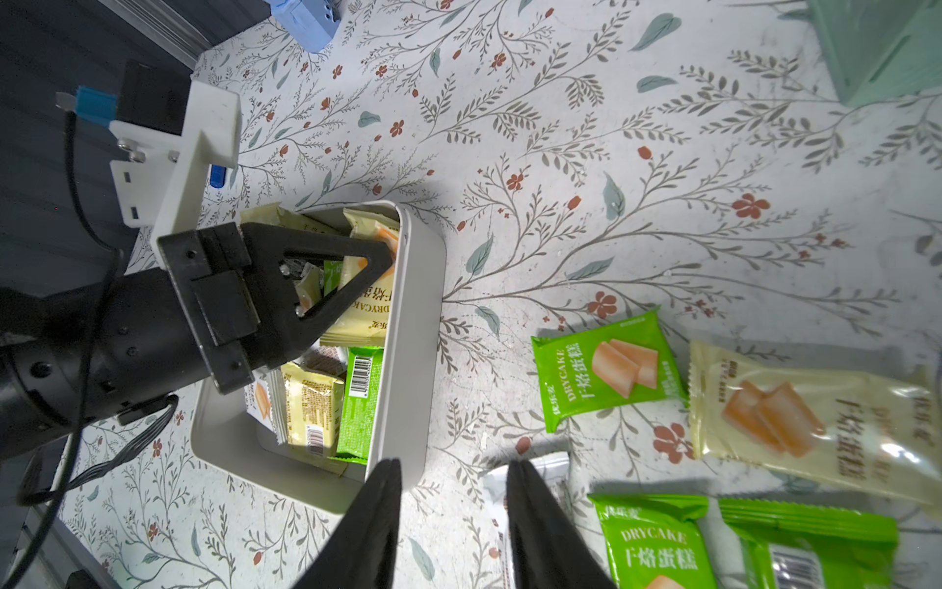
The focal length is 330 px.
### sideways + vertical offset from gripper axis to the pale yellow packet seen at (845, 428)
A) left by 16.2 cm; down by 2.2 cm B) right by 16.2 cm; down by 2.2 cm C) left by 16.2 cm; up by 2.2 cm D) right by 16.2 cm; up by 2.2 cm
B)

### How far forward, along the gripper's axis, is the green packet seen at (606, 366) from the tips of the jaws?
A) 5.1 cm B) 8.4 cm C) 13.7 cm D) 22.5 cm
B)

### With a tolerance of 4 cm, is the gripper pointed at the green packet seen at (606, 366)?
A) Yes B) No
B)

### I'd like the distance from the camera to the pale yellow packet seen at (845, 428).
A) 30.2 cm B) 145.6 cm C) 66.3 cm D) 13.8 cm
D)

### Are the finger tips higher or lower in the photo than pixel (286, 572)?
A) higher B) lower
A)

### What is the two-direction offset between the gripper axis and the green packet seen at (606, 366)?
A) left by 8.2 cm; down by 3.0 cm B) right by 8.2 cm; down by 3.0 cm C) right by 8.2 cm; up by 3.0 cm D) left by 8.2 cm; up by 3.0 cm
B)

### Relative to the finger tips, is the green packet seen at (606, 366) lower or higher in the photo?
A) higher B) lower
A)

